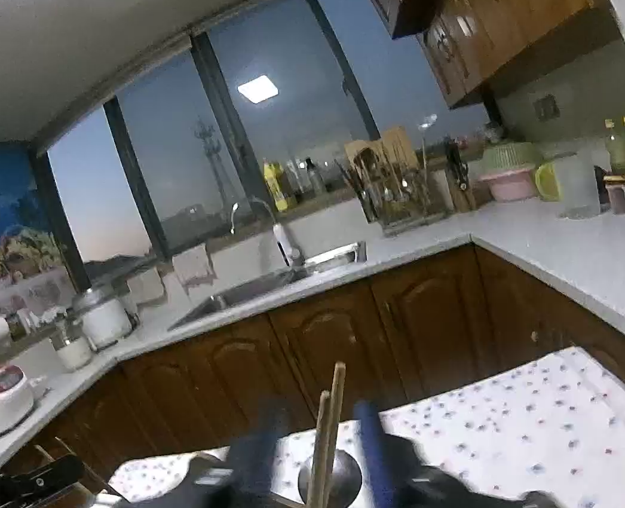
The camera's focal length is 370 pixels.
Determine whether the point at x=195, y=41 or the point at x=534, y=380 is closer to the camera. point at x=534, y=380
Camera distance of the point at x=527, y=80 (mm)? 1182
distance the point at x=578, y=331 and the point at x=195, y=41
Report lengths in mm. 2165
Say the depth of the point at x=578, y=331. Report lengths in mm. 489
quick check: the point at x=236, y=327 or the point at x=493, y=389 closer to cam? point at x=493, y=389
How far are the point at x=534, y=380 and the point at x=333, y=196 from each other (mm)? 1343
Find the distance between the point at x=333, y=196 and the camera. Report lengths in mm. 1647
